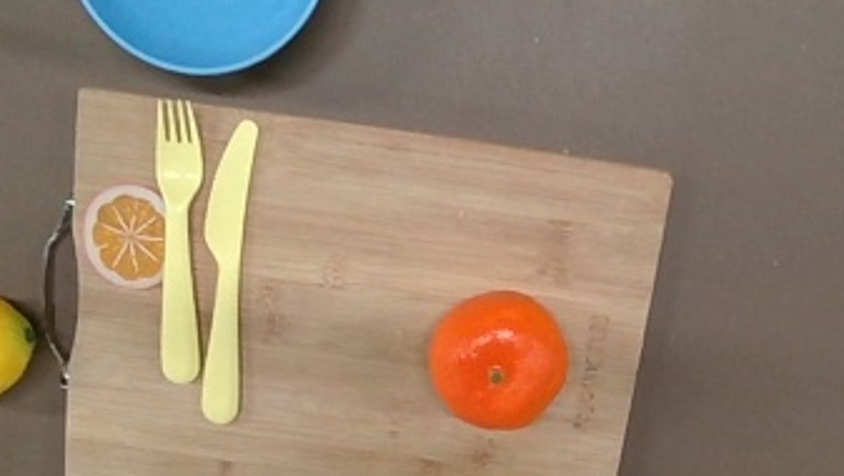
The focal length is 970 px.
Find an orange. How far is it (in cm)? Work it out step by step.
Location: (499, 357)
Edges: (429, 360), (567, 360)
Size in the image = 567 - 429 = 138 px
Actual size ≈ 7.3 cm
Distance = focal length · actual size / size in the image = 970 · 7.3 / 138 = 51.3 cm
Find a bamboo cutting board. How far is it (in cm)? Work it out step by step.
Location: (379, 226)
Edges: (77, 290), (635, 369)
Size in the image = √((635 - 77)² + (369 - 290)²) = 564 px
Actual size ≈ 32.6 cm
Distance = focal length · actual size / size in the image = 970 · 32.6 / 564 = 56.1 cm
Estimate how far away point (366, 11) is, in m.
0.53
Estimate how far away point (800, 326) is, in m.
0.57
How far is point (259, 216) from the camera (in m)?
0.55
